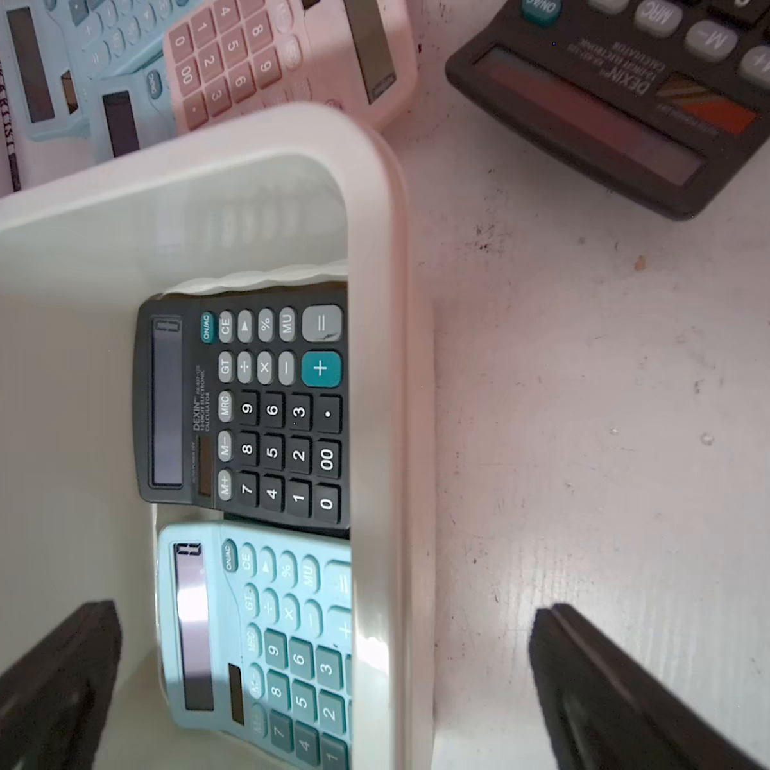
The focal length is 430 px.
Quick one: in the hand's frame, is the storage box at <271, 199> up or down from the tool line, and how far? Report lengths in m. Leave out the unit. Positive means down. -0.075
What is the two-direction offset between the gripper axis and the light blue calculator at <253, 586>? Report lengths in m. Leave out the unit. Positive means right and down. (-0.046, 0.115)
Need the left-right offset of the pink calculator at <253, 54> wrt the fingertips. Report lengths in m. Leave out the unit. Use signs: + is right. -0.050
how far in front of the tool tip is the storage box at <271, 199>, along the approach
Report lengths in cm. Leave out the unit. 9.1
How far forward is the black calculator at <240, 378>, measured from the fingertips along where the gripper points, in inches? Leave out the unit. 6.1
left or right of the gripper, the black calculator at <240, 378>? left
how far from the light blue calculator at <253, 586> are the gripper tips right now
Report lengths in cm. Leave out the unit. 16.3
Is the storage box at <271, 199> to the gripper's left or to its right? left
